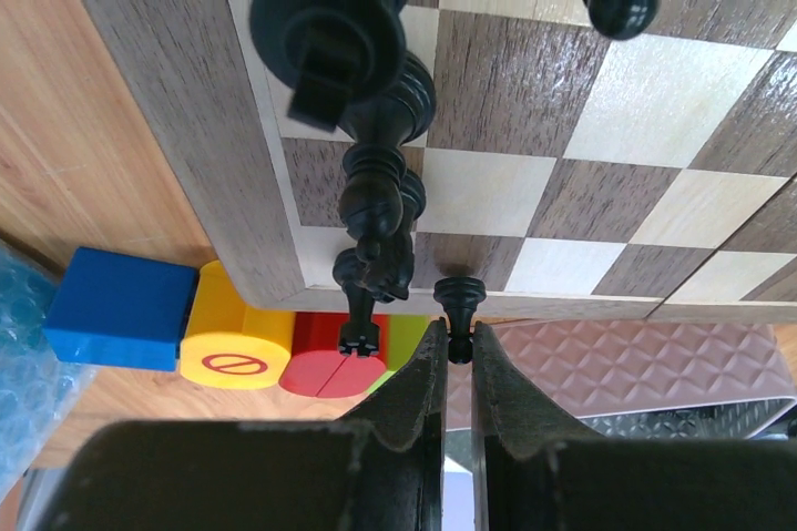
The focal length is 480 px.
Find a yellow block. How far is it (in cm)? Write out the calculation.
Position in the image: (237, 338)
Opposite edges: (190, 317), (291, 344)
Size in pixels = √((291 - 190)² + (344 - 317)²) = 105 px
True size ≈ 3.6 cm
Depth = focal length · true size / size in pixels = 480 · 3.6 / 105 = 16.5 cm
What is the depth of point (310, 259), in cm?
13.8
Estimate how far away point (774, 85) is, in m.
0.091
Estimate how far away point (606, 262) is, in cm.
14.4
